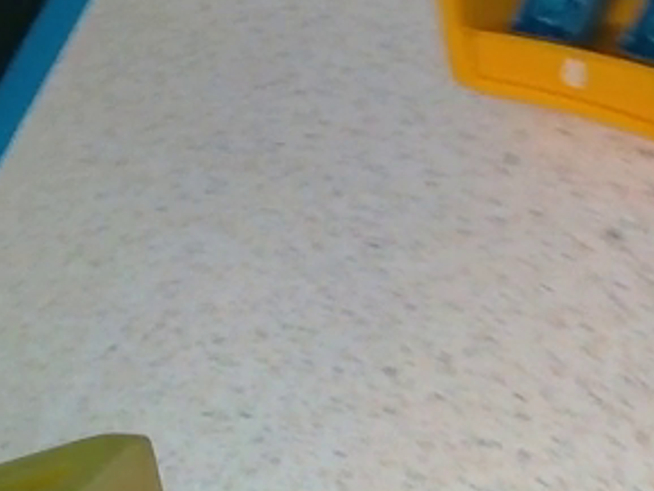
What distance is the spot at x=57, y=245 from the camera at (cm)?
It's about 57.2 centimetres away.
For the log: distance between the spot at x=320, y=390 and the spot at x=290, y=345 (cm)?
Just about 3.0 centimetres.
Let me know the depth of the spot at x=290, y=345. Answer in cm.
It's roughly 42.7 centimetres from the lens.
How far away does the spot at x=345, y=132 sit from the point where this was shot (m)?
Roughly 0.450 metres from the viewpoint.
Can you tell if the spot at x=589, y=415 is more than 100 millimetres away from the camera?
Yes.
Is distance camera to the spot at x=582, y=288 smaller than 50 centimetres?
Yes.
